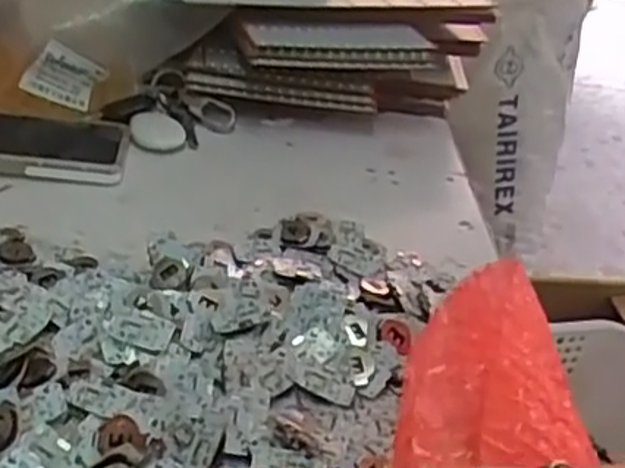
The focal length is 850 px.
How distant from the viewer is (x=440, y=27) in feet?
2.312

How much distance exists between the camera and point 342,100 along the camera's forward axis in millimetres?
657

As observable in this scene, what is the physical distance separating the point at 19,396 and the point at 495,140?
1398 millimetres

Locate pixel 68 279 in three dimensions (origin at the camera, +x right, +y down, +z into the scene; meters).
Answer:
(-0.125, 0.023, 0.429)

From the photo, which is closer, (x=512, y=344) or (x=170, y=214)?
(x=512, y=344)

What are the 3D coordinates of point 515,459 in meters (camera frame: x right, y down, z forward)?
(0.084, 0.093, 0.363)

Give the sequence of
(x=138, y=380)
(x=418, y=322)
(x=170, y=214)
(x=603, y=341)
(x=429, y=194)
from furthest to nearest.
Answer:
(x=603, y=341) > (x=429, y=194) > (x=170, y=214) > (x=418, y=322) > (x=138, y=380)

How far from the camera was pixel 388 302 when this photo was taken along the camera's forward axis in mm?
467

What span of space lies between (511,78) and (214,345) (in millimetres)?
1241

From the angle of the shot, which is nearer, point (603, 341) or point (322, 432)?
point (322, 432)

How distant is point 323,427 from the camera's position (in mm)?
387

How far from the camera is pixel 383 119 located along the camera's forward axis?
2.273ft

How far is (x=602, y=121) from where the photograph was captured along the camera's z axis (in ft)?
8.892

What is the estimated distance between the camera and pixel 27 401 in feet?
1.174

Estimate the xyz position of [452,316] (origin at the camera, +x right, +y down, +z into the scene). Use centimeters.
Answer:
(6.8, 4.0, 42.1)

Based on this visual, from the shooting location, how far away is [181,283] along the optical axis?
0.428 meters

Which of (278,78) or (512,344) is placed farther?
(278,78)

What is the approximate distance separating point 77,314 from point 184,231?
0.534ft

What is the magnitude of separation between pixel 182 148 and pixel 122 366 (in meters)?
0.246

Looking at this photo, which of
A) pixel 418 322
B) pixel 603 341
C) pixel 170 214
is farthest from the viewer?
pixel 603 341

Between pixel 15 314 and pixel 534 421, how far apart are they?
0.785ft

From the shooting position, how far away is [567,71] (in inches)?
62.66

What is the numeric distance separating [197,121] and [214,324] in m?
0.275
